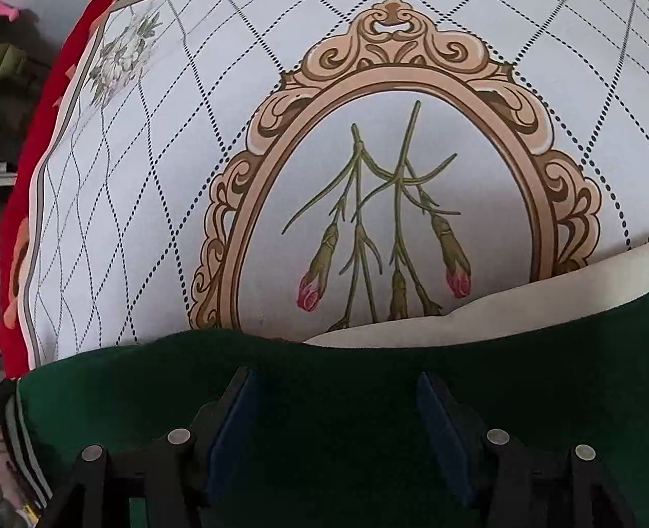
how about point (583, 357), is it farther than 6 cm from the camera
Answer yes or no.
yes
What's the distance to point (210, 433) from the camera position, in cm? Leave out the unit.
8.4
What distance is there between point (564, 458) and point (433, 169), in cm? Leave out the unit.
14.2
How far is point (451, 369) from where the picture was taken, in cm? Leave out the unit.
12.2
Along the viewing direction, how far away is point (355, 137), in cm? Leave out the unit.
17.6
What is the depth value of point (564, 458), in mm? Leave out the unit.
61
